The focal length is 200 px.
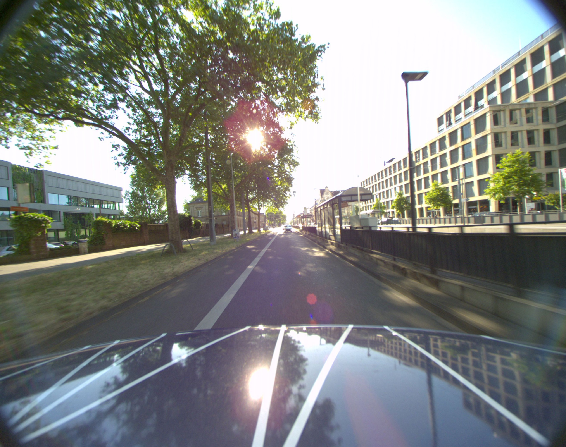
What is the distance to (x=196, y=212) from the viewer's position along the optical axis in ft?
196

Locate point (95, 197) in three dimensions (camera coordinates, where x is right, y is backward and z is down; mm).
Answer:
(-49752, -52585, -7506)

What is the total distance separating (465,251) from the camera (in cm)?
320

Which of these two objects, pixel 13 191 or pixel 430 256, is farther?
pixel 13 191

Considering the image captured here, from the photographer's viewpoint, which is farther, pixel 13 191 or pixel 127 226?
pixel 13 191

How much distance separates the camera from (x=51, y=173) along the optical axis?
42687mm

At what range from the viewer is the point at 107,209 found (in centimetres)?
5587

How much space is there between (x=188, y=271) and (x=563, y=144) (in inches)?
2269

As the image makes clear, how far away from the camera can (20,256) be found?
1166 centimetres

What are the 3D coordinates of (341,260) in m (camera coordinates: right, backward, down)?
(2.40, -8.34, 1.47)

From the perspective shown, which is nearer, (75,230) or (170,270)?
(170,270)

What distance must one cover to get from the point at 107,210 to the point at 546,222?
79.8m

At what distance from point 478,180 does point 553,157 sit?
11219 mm

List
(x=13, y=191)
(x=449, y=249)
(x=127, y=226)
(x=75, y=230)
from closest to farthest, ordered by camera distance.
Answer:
1. (x=449, y=249)
2. (x=127, y=226)
3. (x=13, y=191)
4. (x=75, y=230)

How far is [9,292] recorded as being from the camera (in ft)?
19.2

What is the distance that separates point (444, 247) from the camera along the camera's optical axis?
3.63 metres

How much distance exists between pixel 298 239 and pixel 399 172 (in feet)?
182

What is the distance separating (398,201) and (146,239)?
171 feet

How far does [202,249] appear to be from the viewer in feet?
46.3

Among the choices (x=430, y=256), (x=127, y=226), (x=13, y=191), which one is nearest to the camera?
(x=430, y=256)

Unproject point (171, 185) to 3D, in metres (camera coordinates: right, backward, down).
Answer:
(-6.09, -10.79, -2.16)

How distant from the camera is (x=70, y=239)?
45.6 m

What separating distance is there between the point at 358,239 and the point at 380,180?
243 feet
